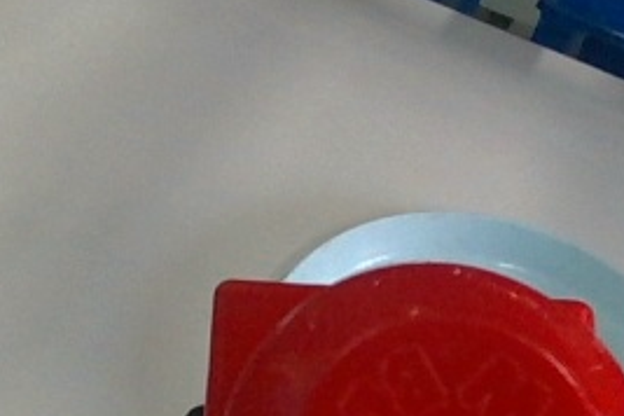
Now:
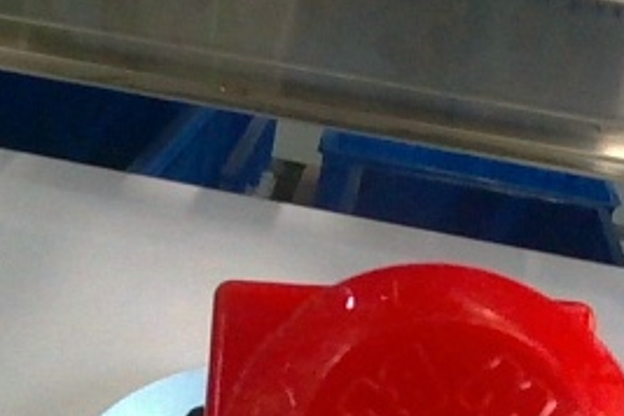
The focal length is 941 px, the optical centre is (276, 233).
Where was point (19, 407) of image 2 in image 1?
[235, 209]
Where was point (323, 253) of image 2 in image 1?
[576, 111]
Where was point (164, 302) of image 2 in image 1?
[402, 129]
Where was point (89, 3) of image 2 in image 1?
out of view
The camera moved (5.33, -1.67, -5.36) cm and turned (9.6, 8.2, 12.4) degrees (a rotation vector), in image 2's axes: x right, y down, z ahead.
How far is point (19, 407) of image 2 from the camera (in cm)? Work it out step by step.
In image 1: (235, 209)
Lens distortion: small
With the camera's turn undone = (235, 209) rotated by (-9.6, -8.2, -12.4) degrees = (111, 392)
Disparity in x = 111 − 19 = 92 px
Pixels from centre = 111 − 276 = -165 px
Depth = (focal length × move right − pixels from centre × move ahead) / disparity = (941 × 5.33 − (-165) × (-5.36)) / 92 = (5015.53 − 884.4) / 92 = 4131.13 / 92 = 44.9 cm
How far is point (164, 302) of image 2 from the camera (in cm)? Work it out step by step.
In image 1: (402, 129)
Lens distortion: small
With the camera's turn undone = (402, 129) rotated by (-9.6, -8.2, -12.4) degrees = (259, 277)
Disparity in x = 259 − 164 = 95 px
Pixels from centre = 259 − 276 = -17 px
Depth = (focal length × move right − pixels from centre × move ahead) / disparity = (941 × 5.33 − (-17) × (-5.36)) / 95 = (5015.53 − 91.12) / 95 = 4924.41 / 95 = 51.8 cm
